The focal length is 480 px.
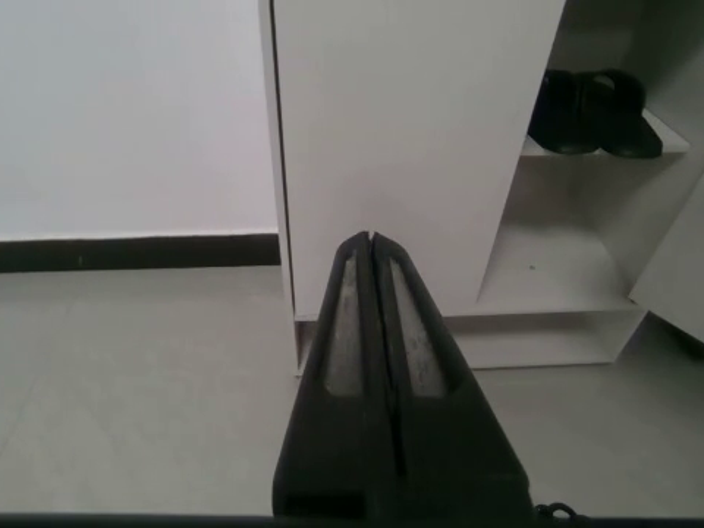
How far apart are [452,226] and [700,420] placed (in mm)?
498

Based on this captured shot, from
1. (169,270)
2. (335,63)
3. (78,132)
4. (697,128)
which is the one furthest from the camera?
(169,270)

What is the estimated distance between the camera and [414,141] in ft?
1.510

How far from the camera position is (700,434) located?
0.682m

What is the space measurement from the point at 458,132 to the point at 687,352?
59.6 centimetres

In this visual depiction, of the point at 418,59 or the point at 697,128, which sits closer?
the point at 418,59

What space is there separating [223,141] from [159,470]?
1.546 ft

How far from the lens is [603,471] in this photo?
0.636 meters

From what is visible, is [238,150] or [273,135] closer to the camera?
[273,135]

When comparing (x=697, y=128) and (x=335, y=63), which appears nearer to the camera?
(x=335, y=63)

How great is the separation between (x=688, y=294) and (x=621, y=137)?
0.213m

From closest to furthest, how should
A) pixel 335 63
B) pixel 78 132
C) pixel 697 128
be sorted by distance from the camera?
pixel 335 63 < pixel 697 128 < pixel 78 132

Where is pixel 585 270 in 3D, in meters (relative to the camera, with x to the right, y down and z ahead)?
(0.338, 0.010, 0.707)

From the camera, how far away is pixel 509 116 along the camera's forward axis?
457 millimetres

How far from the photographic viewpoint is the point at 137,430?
2.099 feet

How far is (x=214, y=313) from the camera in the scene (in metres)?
0.790

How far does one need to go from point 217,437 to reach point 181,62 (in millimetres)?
512

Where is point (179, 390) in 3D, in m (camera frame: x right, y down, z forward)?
(-0.253, 0.186, 0.688)

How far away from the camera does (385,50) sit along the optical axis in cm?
40.0

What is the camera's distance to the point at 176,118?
27.13 inches

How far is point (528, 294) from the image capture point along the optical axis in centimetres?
67.5

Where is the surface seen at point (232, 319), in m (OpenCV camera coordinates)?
(-0.199, 0.091, 0.784)

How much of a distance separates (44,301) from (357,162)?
25.41 inches
